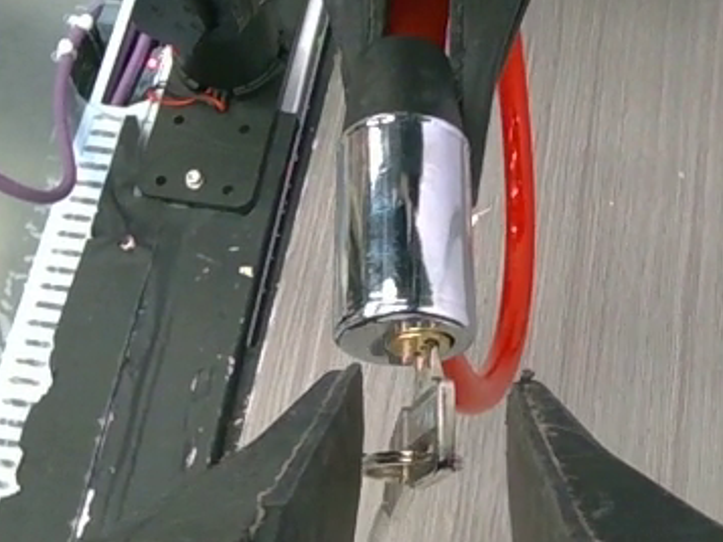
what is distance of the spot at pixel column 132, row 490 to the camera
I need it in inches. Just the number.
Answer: 18.5
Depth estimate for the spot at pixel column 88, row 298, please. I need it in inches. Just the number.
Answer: 20.0
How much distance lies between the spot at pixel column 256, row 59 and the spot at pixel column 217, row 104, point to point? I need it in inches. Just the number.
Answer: 1.4
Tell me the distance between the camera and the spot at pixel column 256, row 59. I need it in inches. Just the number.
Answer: 20.4
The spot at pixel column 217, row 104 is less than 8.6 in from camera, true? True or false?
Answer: false
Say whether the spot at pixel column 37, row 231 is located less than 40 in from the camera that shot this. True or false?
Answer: true
